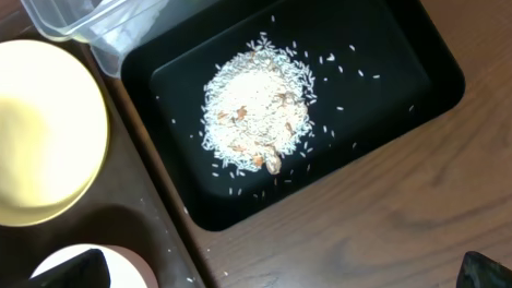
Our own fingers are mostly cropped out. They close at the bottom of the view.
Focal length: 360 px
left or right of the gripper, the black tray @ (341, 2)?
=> It's right for the black tray @ (341, 2).
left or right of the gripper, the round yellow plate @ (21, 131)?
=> It's left for the round yellow plate @ (21, 131).
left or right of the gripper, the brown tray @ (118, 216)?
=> It's left for the brown tray @ (118, 216).
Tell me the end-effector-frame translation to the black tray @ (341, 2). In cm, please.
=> You'd move 6.0 centimeters right, 6.2 centimeters up and 31.2 centimeters forward.
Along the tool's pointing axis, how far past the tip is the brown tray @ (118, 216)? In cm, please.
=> 22.7 centimeters forward.
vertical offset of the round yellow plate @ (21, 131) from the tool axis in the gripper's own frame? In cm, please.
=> Move the gripper 6.1 centimeters down.
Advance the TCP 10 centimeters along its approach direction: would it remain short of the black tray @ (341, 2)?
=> Yes
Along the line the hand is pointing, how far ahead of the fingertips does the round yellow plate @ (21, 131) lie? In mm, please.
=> Roughly 271 millimeters ahead of the tips.
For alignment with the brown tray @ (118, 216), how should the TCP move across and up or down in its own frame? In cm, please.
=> The sideways and vertical offset from the gripper's axis to the brown tray @ (118, 216) is 16.4 centimeters left and 13.6 centimeters down.
